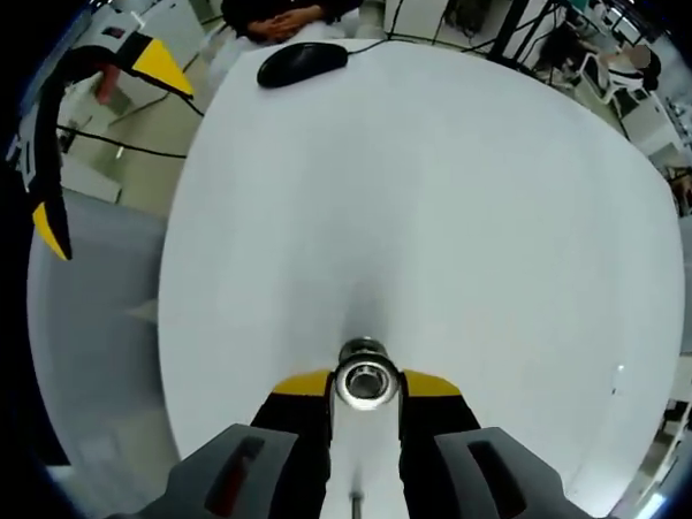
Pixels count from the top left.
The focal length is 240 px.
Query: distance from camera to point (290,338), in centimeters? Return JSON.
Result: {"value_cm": 18}
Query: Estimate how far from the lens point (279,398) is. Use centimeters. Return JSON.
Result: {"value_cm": 8}
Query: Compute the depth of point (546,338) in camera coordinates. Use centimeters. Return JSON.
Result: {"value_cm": 17}
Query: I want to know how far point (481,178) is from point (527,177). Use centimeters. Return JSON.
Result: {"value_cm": 6}
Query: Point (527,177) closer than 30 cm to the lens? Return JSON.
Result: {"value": true}
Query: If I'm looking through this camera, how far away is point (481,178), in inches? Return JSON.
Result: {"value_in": 8}
